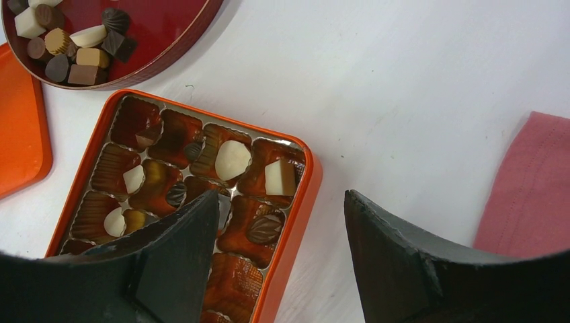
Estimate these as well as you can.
Operator: Tell me the distance from the viewpoint to the orange box seen at (277, 272). Report lengths in cm. Round it.
Robot: around 20 centimeters
Operator: Estimate depth: the chocolate seen at (119, 45). Report lengths in cm. Round it.
Robot: around 30 centimeters
Operator: Tell me whether the orange lid or the dark red plate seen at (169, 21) is closer to the end effector's fingertips.
Robot: the dark red plate
